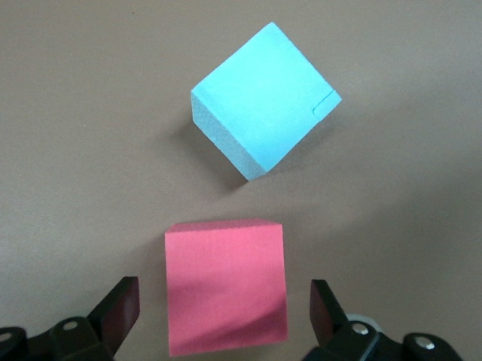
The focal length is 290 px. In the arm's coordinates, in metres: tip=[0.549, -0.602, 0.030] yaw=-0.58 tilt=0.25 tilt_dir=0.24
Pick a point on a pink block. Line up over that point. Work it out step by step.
Pink block: at (224, 265)
Where the gripper would land: (225, 293)
Gap right in the image ~ -0.001 m
Gap up in the image ~ 0.021 m
Image right, in the arm's axes = (cos(yaw), sin(yaw)) = (cos(-0.58), sin(-0.58)) = (0.836, -0.548)
Image up, in the arm's axes = (-sin(yaw), cos(yaw)) = (0.548, 0.836)
Move = gap right * image right + gap up * image up = -0.001 * (0.836, -0.548) + 0.021 * (0.548, 0.836) = (0.011, 0.018) m
Target = tip + move = (0.549, -0.602) + (0.011, 0.018) = (0.560, -0.584) m
Distance to move = sqrt(0.011**2 + 0.018**2) = 0.021 m
Lined up before the move (within 0.02 m)? 0.021 >= 0.02, so no
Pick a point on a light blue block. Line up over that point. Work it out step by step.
Light blue block: at (261, 101)
Where the gripper would land: (225, 293)
Gap right in the image ~ 0.018 m
Gap up in the image ~ 0.104 m
Image right, in the arm's axes = (cos(yaw), sin(yaw)) = (cos(-0.58), sin(-0.58)) = (0.836, -0.548)
Image up, in the arm's axes = (-sin(yaw), cos(yaw)) = (0.548, 0.836)
Move = gap right * image right + gap up * image up = 0.018 * (0.836, -0.548) + 0.104 * (0.548, 0.836) = (0.072, 0.077) m
Target = tip + move = (0.549, -0.602) + (0.072, 0.077) = (0.621, -0.525) m
Distance to move = sqrt(0.072**2 + 0.077**2) = 0.105 m
Lined up before the move (within 0.02 m)? 0.105 >= 0.02, so no
